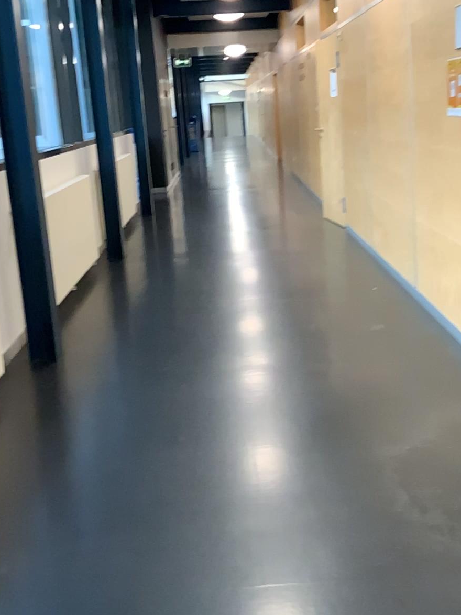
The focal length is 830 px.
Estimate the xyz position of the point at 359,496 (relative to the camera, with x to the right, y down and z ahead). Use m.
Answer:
(0.45, 0.66, 2.95)

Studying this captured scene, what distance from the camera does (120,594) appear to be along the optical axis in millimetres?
2486

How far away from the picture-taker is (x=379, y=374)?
4.14m

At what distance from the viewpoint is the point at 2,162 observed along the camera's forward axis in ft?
15.2

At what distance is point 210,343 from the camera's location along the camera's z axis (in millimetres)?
4845

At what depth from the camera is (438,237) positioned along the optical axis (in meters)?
4.55

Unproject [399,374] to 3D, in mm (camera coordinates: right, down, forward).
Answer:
(836, 333, 4128)

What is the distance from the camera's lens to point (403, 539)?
2651mm

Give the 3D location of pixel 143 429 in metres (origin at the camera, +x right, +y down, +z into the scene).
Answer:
(-0.38, 0.53, 3.71)

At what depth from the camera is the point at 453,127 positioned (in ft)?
13.9

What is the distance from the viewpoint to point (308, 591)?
7.96ft

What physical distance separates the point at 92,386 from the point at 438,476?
193 centimetres

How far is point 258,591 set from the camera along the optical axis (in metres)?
2.45
